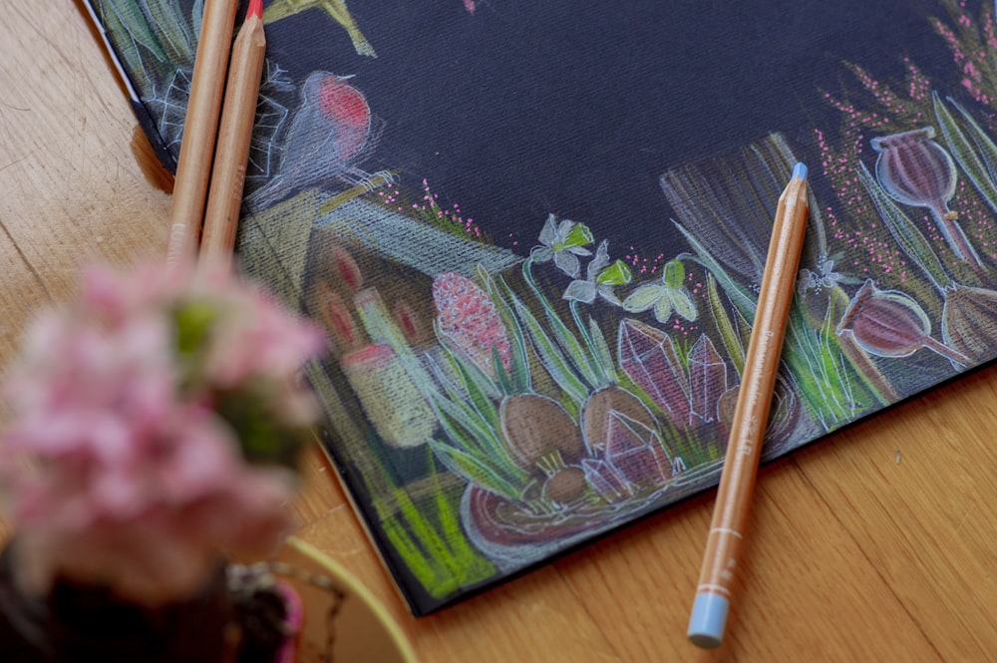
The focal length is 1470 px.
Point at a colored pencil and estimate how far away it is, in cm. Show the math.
Position in the image: (752, 419)
Edge pixels: (704, 646), (800, 164)
Size in pixels = √((800 - 704)² + (646 - 164)²) = 491 px
True size ≈ 15.5 cm
Depth = focal length · true size / size in pixels = 1470 · 15.5 / 491 = 46.4 cm
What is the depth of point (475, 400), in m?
0.466
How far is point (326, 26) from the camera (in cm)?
51.2
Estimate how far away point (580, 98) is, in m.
0.512
